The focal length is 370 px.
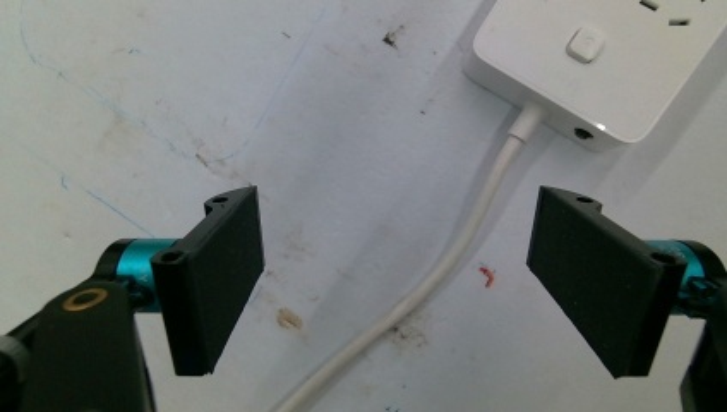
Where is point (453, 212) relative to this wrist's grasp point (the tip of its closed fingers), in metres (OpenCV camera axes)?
(0.038, -0.004, 0.082)

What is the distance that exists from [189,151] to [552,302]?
216mm

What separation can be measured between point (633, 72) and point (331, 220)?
6.07 inches

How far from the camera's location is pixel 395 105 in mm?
199

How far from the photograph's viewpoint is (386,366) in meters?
0.20

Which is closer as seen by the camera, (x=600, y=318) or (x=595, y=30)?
(x=600, y=318)

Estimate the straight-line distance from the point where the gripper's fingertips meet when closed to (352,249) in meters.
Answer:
0.09

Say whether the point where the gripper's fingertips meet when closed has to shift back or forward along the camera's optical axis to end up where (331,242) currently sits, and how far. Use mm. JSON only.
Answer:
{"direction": "forward", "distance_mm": 92}

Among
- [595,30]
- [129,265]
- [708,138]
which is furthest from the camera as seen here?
[708,138]

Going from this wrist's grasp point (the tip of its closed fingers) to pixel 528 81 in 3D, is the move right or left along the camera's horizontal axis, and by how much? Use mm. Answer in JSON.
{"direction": "right", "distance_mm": 62}

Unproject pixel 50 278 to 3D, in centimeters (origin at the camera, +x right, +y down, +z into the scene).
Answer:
(-19.6, 4.5, 23.1)

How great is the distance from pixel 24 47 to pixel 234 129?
0.484 feet

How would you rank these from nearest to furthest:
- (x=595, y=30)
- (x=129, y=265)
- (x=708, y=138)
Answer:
(x=129, y=265)
(x=595, y=30)
(x=708, y=138)

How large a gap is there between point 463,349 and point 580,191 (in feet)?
0.33

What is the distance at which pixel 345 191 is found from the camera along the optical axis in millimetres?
204

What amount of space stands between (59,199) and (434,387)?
0.25 metres

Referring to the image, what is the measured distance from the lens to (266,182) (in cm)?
21.0

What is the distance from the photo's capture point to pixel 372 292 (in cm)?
20.3

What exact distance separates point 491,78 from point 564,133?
0.05 m

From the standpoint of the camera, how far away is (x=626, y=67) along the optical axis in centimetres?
15.6

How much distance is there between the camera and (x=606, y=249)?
0.262 ft

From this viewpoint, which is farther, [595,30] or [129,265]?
[595,30]

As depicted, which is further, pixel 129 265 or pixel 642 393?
pixel 642 393

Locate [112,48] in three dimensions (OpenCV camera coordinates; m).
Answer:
(-0.151, -0.094, 0.221)

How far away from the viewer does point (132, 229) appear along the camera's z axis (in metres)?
0.22

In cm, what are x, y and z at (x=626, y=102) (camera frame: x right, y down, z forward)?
(11.1, -4.4, 15.6)

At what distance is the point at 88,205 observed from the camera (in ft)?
0.74
